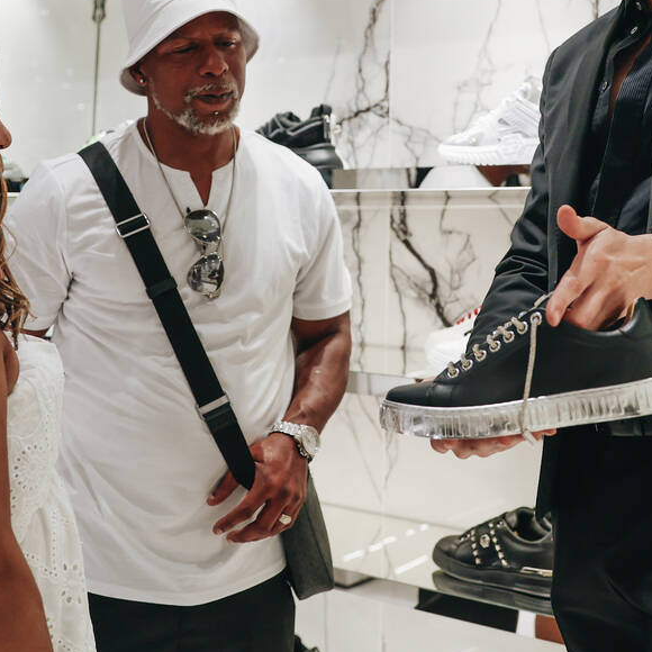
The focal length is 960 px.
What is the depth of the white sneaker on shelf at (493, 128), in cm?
266.8
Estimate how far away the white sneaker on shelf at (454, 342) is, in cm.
261.9
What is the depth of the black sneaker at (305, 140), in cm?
306.2
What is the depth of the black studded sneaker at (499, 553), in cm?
248.6
